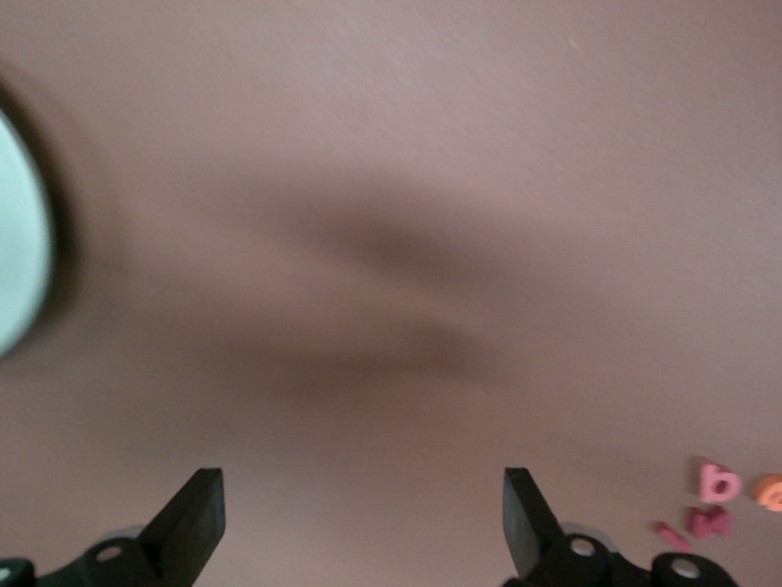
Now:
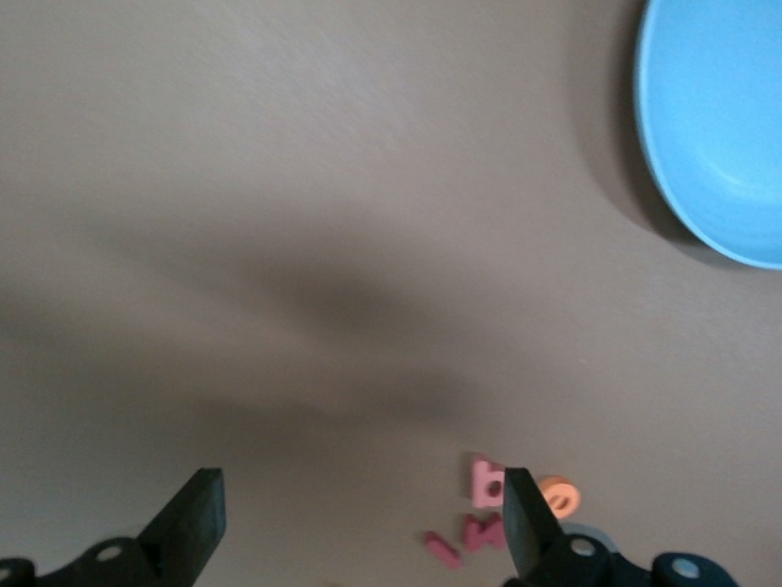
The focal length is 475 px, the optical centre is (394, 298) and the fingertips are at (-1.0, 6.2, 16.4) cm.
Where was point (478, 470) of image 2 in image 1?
[705, 472]
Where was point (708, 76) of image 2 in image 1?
out of view
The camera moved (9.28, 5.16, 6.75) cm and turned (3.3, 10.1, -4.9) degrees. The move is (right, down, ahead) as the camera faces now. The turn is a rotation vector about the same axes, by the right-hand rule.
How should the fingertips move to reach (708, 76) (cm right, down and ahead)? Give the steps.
Same point in image 1: out of view, so can't triangulate
Estimated depth ≈ 22.7 cm
Right of the camera ≈ 15.2 cm
Down from the camera ≈ -10.7 cm
From the fingertips = (right, down, depth) - fingertips = (15.2, -10.7, 22.7) - (-1.0, 6.2, 16.4) = (16.2, -16.9, 6.3) cm
Would the fingertips close on that exact spot? no
